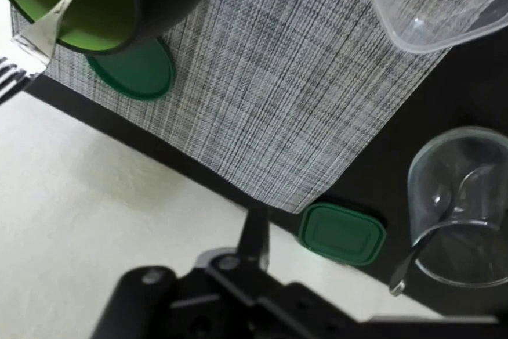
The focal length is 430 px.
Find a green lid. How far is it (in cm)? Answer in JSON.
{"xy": [341, 234], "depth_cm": 45.6}
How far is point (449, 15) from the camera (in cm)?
27.8
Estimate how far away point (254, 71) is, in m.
0.35
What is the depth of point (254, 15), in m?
0.32
